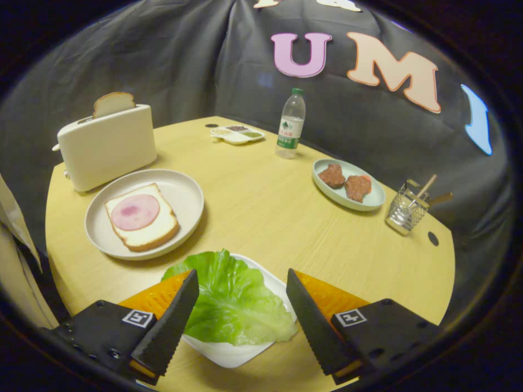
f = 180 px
Measured from the camera, the pale wood-grain table located at column 267, row 207 is 0.335 m away.
In this image, the depth of the cream boxy toaster located at column 108, row 146 is roughly 0.252 m.
The range offset of the white bread located at column 142, row 218 beyond pixel column 163, row 313 is 0.157 m.
